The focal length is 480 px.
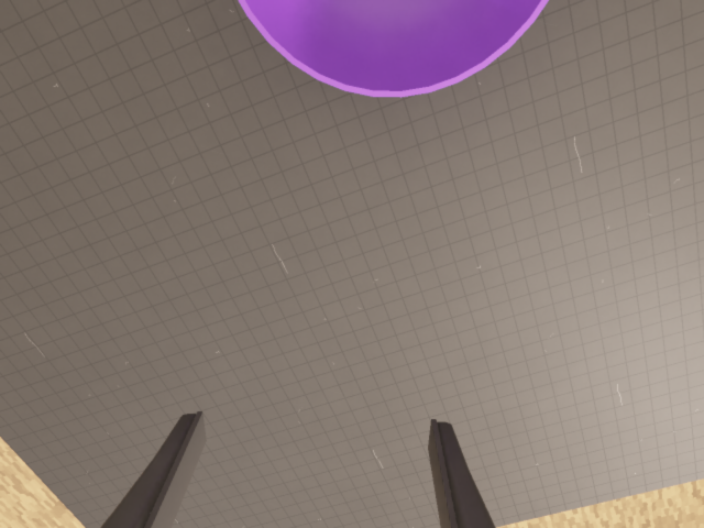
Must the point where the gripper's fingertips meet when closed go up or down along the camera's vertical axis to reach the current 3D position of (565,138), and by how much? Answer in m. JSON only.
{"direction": "up", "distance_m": 0.133}

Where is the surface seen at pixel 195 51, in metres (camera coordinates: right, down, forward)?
(-0.099, -0.135, 0.302)

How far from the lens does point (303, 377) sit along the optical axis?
1.358 feet

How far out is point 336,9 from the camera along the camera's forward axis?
0.28 meters

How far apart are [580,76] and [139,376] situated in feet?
1.35

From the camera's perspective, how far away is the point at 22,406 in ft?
1.41

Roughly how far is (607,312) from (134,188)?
1.236ft

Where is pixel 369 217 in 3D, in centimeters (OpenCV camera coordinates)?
(1.3, -3.4, 35.0)

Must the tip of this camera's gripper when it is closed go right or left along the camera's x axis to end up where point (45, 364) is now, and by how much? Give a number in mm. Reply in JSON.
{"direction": "left", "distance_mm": 253}

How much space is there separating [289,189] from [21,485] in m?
1.89

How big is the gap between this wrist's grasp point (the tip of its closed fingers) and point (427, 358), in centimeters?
28.2

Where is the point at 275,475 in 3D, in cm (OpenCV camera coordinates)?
(-7.5, 20.7, 46.6)

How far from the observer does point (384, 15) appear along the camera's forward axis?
0.29 m

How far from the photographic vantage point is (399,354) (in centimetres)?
40.3

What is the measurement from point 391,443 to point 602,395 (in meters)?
0.19

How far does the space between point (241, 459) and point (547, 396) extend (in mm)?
290

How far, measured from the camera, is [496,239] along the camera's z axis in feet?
1.17

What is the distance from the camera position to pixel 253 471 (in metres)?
0.46

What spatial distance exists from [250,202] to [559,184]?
222 millimetres

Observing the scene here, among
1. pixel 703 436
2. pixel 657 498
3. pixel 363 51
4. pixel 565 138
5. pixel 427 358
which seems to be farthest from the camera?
pixel 657 498

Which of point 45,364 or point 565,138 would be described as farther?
point 45,364

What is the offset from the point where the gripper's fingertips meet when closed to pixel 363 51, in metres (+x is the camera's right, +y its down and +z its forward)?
(0.017, -0.172, 0.145)

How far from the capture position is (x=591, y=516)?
170.3 cm

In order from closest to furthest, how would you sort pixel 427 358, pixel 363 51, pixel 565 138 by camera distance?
pixel 363 51, pixel 565 138, pixel 427 358

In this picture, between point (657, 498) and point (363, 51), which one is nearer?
point (363, 51)

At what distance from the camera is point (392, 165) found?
13.11 inches
